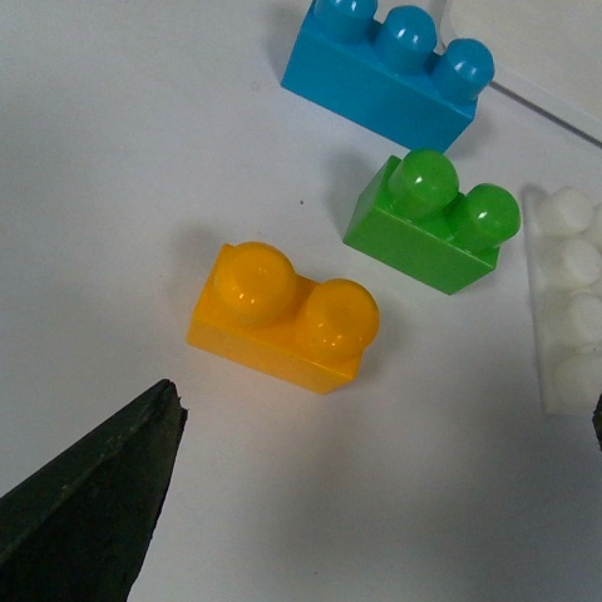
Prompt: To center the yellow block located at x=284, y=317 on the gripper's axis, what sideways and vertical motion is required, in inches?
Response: left 1.1, down 0.9

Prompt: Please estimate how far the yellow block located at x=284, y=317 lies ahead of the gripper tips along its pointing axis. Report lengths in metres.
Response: 0.071

